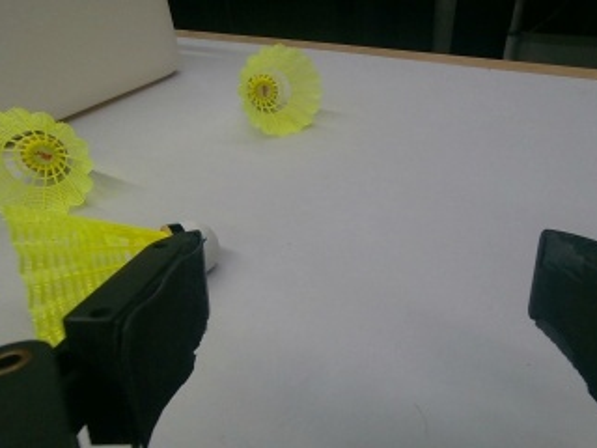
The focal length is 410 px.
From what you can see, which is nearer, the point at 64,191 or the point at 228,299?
the point at 228,299

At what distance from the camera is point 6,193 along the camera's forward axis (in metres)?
0.245

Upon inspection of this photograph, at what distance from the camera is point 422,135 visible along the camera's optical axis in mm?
297

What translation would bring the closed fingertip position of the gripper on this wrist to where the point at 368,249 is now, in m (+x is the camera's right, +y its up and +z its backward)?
(0.017, -0.006, -0.093)

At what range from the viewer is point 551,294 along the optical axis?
84 millimetres

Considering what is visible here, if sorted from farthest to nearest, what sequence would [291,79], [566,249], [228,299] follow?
[291,79], [228,299], [566,249]

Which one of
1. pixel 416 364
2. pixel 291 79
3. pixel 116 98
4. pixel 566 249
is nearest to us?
pixel 566 249

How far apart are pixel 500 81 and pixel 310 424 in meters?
0.361

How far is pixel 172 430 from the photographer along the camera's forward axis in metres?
0.143

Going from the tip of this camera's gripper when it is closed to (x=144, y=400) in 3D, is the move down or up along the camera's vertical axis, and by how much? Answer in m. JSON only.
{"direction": "down", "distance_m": 0.022}

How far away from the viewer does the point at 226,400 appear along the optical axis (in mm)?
149

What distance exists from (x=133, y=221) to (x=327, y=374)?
0.152 m

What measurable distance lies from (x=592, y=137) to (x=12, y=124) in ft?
1.231

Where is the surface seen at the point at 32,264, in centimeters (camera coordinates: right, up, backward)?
(-8.8, -1.3, -14.2)

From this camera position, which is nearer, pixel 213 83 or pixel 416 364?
pixel 416 364

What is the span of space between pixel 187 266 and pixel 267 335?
93 mm

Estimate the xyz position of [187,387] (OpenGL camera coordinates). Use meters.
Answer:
(-0.041, -0.061, -0.155)

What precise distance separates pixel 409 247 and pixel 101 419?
0.536 feet

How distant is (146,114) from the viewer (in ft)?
1.220

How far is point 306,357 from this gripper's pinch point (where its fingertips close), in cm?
6.8

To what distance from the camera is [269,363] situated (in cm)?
15.9

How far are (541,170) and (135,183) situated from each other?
0.871ft

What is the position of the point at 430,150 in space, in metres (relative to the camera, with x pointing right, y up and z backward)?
(0.093, 0.052, -0.278)

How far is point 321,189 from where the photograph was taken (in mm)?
251

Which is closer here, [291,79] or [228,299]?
[228,299]

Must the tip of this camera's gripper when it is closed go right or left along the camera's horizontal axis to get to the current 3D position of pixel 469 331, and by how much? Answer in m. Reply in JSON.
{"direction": "right", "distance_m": 0.051}

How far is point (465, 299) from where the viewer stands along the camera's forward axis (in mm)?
173
